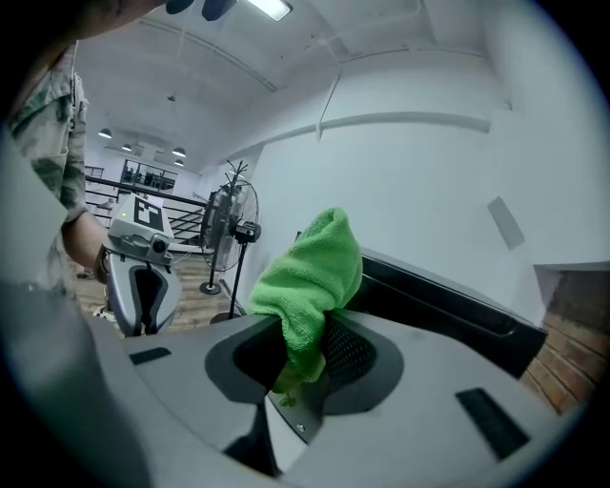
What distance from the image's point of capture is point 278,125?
150.0cm

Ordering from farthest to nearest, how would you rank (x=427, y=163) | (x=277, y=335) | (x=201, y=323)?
(x=201, y=323), (x=427, y=163), (x=277, y=335)

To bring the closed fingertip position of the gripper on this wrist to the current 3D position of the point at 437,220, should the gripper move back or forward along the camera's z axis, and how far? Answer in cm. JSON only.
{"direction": "forward", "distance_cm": 45.2}

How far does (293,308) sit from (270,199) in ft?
4.779

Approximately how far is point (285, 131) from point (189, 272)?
2.462m

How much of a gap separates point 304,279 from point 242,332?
4.9 centimetres

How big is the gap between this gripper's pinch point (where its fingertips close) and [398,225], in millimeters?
763

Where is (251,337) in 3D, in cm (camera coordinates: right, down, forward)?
(-2.8, 4.8, 6.1)

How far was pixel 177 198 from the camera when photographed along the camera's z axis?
2.166 meters

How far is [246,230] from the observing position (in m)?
1.108

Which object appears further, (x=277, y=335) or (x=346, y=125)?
(x=346, y=125)

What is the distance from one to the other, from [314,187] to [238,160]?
249.7cm

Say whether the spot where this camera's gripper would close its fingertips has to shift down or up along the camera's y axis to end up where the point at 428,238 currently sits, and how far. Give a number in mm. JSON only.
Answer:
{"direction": "up", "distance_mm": 61}

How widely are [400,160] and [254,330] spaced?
3.247 feet

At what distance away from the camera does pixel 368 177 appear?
81.0cm

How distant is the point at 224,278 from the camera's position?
77.56 inches

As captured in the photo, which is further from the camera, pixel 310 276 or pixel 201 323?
pixel 201 323

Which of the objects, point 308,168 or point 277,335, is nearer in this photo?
point 277,335

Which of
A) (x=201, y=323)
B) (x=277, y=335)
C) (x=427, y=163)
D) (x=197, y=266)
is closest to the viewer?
(x=277, y=335)

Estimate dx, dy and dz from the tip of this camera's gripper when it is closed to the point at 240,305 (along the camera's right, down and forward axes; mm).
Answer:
(-794, 732, 1450)

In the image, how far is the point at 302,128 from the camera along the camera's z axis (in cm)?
120.4

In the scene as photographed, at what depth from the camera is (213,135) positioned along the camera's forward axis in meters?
3.142

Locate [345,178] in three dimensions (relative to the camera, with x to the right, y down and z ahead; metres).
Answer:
(0.259, -0.417, 0.910)

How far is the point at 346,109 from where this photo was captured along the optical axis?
0.905 m

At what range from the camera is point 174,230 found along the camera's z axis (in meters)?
2.471

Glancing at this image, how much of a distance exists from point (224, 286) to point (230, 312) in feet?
2.556

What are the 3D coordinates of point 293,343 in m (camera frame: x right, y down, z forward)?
(-0.009, 0.069, 0.084)
